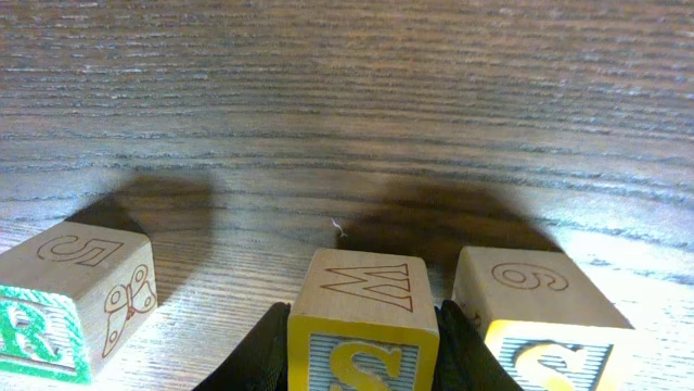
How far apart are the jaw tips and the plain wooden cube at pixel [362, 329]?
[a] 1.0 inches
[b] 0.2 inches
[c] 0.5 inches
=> a
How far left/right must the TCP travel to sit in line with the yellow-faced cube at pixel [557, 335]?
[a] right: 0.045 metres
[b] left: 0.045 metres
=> a
